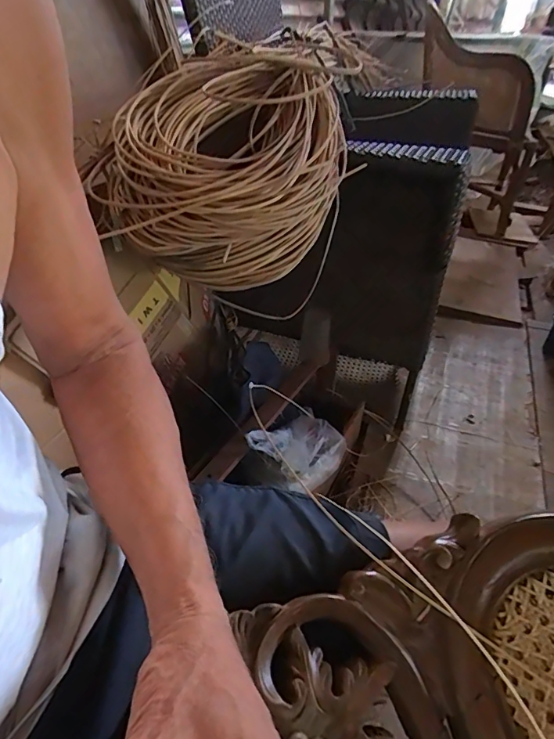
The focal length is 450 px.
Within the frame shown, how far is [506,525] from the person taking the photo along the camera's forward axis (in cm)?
36.7

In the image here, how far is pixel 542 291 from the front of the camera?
1591 millimetres

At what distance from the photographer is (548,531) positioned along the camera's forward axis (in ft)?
1.197

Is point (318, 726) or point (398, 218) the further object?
point (398, 218)

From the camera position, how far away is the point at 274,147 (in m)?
0.542

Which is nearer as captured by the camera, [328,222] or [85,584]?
[85,584]

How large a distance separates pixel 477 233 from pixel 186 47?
4.533 feet

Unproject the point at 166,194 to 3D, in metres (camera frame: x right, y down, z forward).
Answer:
(-0.123, -0.194, 0.504)

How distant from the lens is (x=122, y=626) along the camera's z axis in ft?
1.004

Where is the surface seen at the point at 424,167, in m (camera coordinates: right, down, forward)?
(0.227, -0.310, 0.698)

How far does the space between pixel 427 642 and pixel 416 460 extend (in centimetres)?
70.8

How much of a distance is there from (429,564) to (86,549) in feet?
0.852

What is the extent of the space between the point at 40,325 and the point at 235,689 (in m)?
0.240

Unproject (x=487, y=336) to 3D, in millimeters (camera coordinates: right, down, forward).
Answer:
(640, -101, 1384)

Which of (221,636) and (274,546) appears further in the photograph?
(274,546)

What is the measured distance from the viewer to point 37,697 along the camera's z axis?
0.266 meters

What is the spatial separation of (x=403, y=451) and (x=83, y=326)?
84.5 centimetres

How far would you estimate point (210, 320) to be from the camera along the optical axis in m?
1.004

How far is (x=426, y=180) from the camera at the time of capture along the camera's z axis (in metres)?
0.708

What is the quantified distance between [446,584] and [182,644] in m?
0.219

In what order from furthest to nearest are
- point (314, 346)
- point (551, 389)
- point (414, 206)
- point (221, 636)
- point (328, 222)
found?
point (551, 389), point (314, 346), point (414, 206), point (328, 222), point (221, 636)

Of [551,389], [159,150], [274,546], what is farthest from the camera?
[551,389]

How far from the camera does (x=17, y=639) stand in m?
0.241
